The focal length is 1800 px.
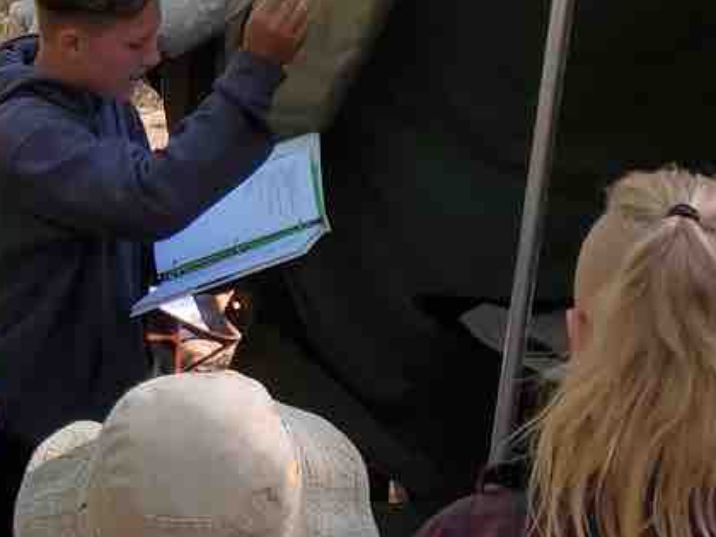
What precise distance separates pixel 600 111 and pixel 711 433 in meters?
2.27

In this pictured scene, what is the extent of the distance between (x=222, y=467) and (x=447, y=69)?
240 cm

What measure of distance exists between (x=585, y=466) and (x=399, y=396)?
84.5 inches

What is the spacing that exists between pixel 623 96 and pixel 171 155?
54.9 inches

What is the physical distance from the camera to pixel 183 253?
3.58m

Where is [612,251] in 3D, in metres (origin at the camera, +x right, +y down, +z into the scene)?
(0.27, -0.02, 2.06)

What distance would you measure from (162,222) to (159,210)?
0.03 meters

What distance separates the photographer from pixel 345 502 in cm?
189

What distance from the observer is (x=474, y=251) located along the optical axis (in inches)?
162

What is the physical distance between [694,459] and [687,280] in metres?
0.18

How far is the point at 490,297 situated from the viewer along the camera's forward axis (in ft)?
13.6

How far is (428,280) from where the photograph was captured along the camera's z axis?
4.13 m

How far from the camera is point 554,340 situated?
3831mm

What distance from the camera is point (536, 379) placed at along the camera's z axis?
12.4 ft

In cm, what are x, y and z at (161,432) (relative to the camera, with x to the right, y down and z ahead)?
(-18, 15, 167)

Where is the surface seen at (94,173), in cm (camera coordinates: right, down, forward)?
(-44, -16, 305)

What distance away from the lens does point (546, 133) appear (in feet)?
10.9

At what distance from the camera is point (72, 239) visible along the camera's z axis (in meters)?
3.26
